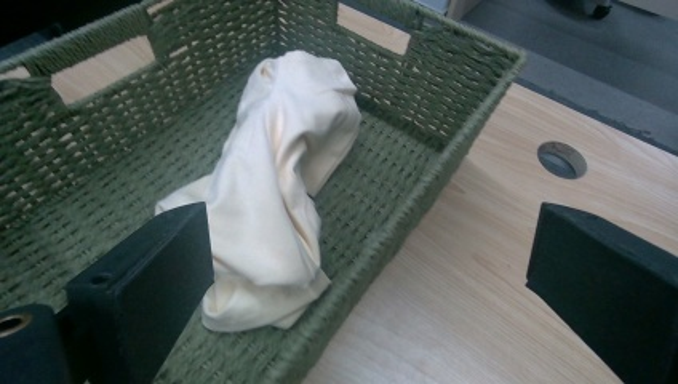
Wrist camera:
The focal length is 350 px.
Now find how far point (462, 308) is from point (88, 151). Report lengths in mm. roughly 334 mm
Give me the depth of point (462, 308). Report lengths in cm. Its depth is about 26.5 cm.
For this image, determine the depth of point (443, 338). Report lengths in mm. Point (443, 338) sits about 252 mm away.
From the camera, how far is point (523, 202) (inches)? Approximately 12.7 in.
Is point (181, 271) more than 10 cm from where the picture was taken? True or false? False.
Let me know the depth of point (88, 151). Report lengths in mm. Its depth is about 295 mm.
